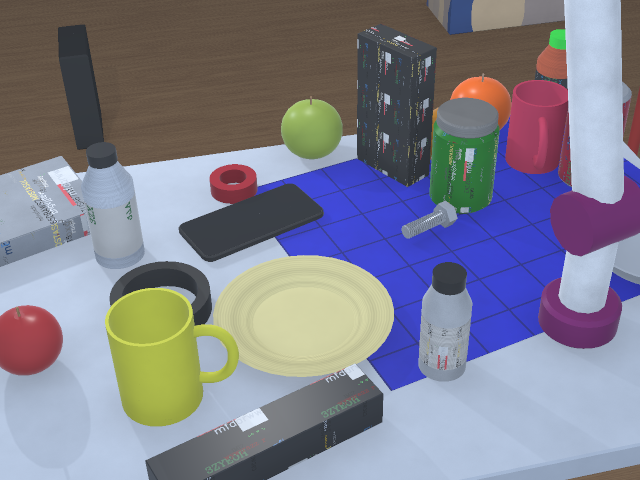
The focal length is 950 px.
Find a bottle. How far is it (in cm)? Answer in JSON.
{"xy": [111, 209], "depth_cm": 97.9}
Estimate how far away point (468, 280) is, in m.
1.000
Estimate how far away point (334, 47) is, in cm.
307.5
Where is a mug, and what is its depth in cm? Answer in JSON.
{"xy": [163, 366], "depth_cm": 80.7}
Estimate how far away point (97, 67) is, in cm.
299.5
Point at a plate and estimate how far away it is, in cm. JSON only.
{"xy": [305, 315], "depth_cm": 95.5}
